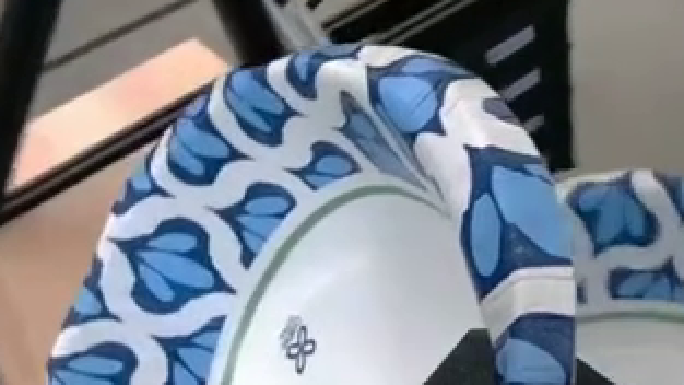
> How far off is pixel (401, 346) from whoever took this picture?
Around 15.9 cm.
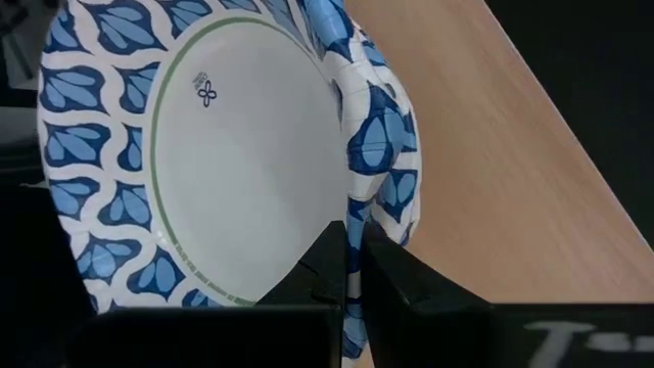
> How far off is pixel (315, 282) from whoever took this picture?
Around 6.6 cm.
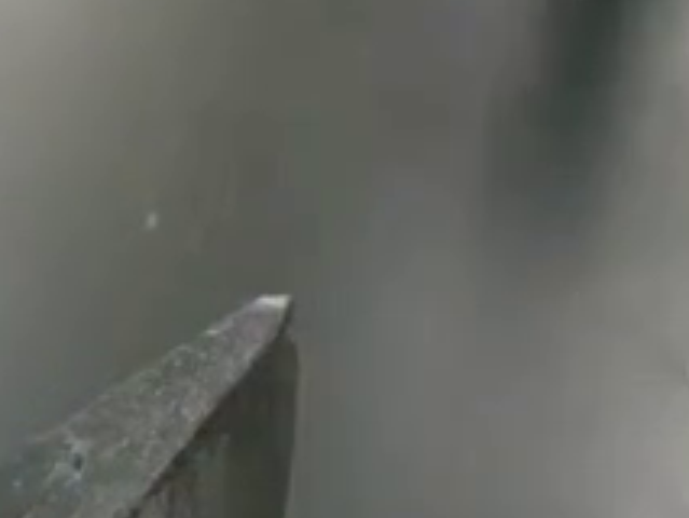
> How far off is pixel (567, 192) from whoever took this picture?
Around 36.5 cm.
